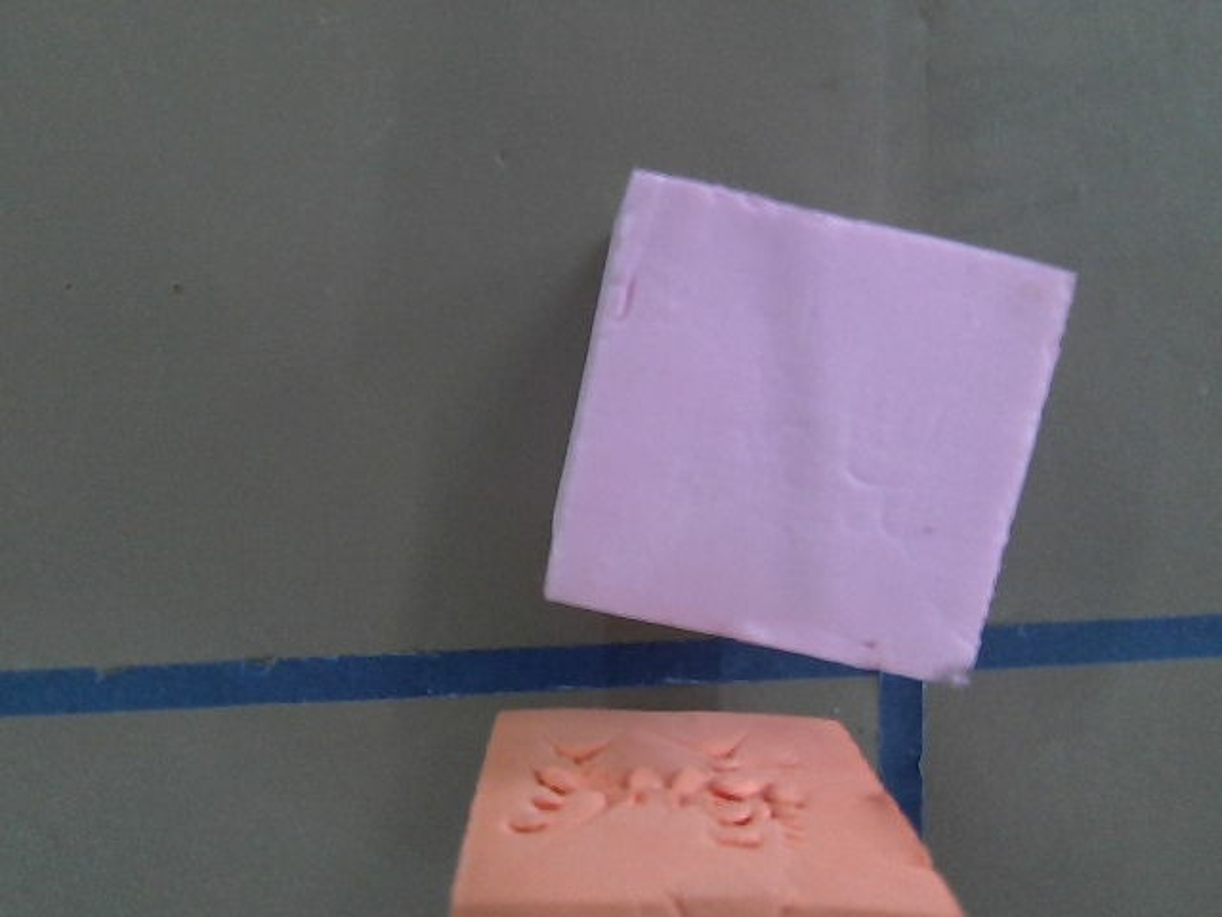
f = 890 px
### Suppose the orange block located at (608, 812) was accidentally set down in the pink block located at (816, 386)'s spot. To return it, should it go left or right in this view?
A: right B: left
B: left

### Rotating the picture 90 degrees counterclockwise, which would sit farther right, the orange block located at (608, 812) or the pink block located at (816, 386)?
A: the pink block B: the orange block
B: the orange block

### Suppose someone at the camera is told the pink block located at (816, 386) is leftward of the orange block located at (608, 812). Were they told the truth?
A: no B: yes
A: no

